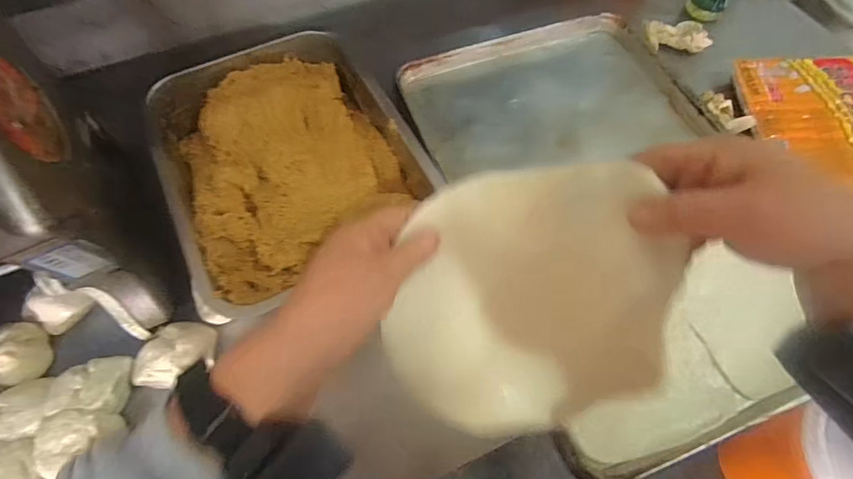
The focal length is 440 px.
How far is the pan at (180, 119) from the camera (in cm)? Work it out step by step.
Edges: (182, 257), (439, 172)
True span ≈ 32.4 cm
Span in pixels = √((439 - 182)² + (257 - 172)²) = 271 px
Distance = focal length · true span / span in pixels = 440 · 32.4 / 271 = 52.6 cm
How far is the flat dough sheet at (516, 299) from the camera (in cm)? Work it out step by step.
Edges: (394, 299), (672, 297)
True span ≈ 18.2 cm
Span in pixels = √((672 - 394)² + (299 - 297)²) = 278 px
Distance = focal length · true span / span in pixels = 440 · 18.2 / 278 = 28.8 cm
